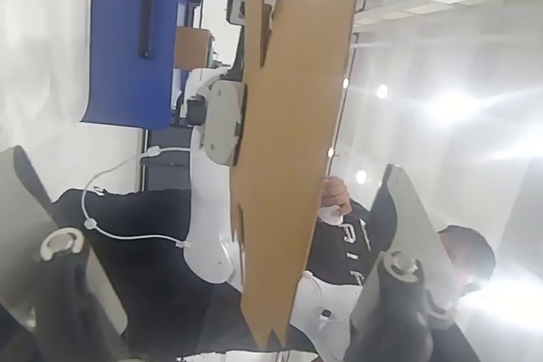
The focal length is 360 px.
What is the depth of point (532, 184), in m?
4.935
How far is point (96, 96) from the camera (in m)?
0.665
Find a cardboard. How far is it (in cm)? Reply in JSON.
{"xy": [194, 43], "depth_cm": 74.1}
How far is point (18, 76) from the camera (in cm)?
40.1
